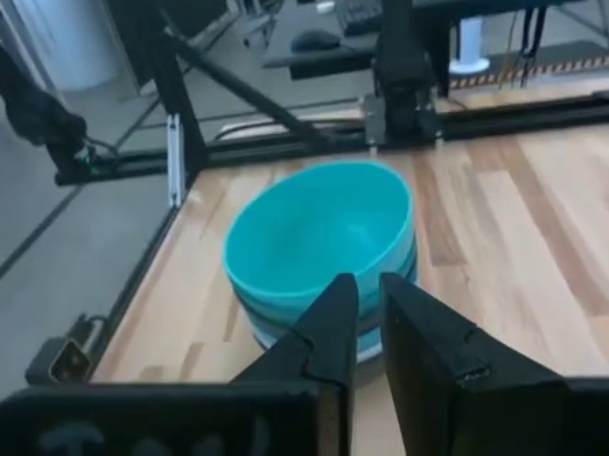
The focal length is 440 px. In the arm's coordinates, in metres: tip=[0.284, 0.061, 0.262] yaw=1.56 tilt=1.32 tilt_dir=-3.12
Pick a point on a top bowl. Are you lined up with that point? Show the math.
Top bowl: at (324, 225)
Going straight down, the gripper lands: below the picture
Offset right in the picture: about -0.031 m
Offset up in the picture: about 0.238 m
Picture right, in the arm's axes = (cos(yaw), sin(yaw)) = (cos(1.56), sin(1.56)) = (0.011, 1.000)
Picture up, in the arm's axes = (-sin(yaw), cos(yaw)) = (-1.000, 0.011)
Move = offset right * picture right + offset up * picture up = -0.031 * (0.011, 1.000) + 0.238 * (-1.000, 0.011) = (-0.238, -0.028) m
New position = tip + move = (0.284, 0.061) + (-0.238, -0.028) = (0.046, 0.033) m
Distance to move = sqrt((-0.238)^2 + (-0.028)^2) = 0.240 m
Lined up (within 0.02 m)? 0.240 >= 0.02, so no
